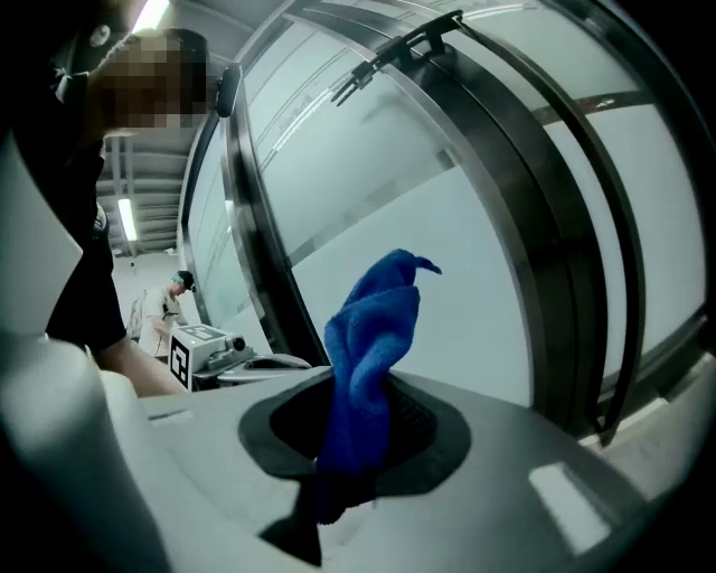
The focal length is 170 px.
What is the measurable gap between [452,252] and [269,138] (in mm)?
836

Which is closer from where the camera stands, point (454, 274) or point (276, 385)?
point (276, 385)

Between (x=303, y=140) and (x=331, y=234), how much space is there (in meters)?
0.363

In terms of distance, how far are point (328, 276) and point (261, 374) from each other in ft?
1.199

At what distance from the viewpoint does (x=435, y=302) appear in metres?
0.352

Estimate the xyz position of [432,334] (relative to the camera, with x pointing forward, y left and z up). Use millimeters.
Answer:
(367, -170, -114)

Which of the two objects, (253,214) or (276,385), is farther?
(253,214)

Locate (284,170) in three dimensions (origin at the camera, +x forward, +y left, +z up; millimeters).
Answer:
(515, 271, 416)

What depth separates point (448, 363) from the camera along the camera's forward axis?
1.169 ft

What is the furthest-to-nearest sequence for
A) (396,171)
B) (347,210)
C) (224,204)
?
(224,204) > (347,210) > (396,171)

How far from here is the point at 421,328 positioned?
379 millimetres

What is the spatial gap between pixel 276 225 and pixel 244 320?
0.716 meters

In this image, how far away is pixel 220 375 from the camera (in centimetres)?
13.5

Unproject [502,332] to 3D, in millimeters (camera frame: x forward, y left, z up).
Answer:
(286, -303, -101)

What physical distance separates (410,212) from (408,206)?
1.3cm

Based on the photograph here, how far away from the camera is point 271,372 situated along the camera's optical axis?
0.496 feet

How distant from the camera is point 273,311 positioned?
0.586 m

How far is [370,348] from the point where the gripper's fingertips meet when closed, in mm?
22

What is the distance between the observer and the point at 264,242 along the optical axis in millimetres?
606

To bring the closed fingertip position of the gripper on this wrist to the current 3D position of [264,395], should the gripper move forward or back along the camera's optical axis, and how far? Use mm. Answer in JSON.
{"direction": "back", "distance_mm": 45}

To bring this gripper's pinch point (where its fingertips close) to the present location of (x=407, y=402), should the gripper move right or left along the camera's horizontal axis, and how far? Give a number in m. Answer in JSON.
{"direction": "right", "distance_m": 0.031}

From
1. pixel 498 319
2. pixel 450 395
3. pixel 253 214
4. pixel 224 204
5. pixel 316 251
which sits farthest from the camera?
pixel 224 204

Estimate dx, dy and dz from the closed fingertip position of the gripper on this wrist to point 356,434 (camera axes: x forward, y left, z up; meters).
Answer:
(-0.025, -0.005, -0.036)

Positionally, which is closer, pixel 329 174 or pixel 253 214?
pixel 329 174

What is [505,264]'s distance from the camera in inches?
10.53

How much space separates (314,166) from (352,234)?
0.264m

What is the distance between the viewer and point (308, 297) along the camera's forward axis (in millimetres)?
555
